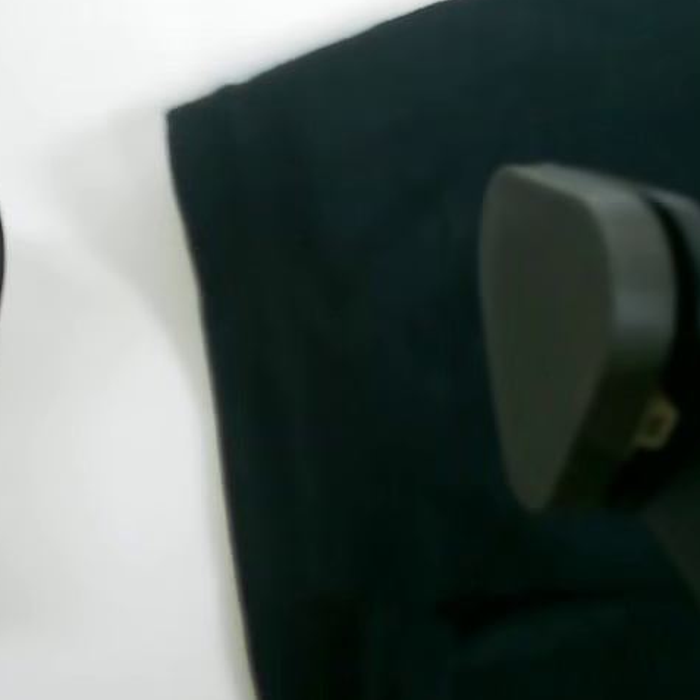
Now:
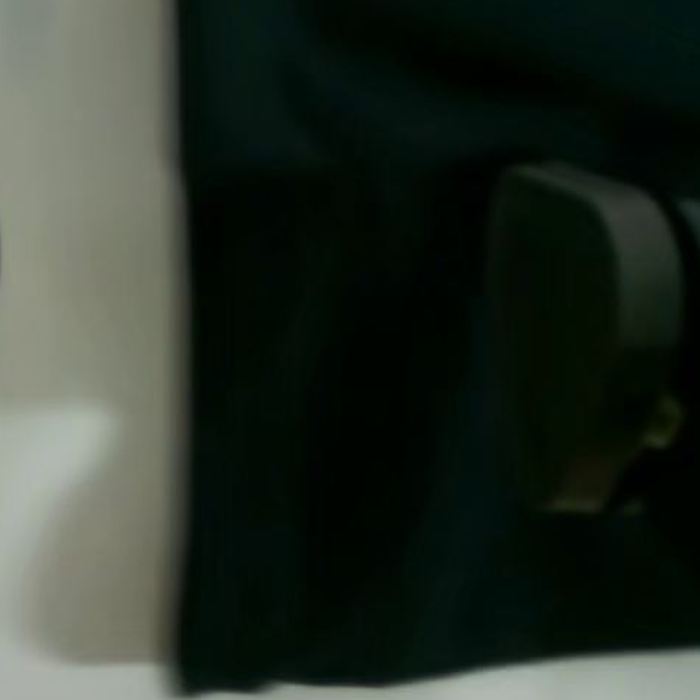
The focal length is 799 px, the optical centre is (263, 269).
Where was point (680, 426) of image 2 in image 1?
on the gripper
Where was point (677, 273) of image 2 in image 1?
on the gripper
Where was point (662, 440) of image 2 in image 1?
on the gripper
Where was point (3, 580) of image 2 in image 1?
out of view
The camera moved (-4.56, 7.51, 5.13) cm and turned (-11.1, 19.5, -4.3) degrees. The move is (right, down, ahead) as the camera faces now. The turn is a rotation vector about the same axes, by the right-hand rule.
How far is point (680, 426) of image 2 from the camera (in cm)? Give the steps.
In image 1: it moves with the camera, so can't triangulate
Estimated depth ≈ 7.8 cm
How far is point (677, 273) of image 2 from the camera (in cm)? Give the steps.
In image 1: it moves with the camera, so can't triangulate
Estimated depth ≈ 7.4 cm
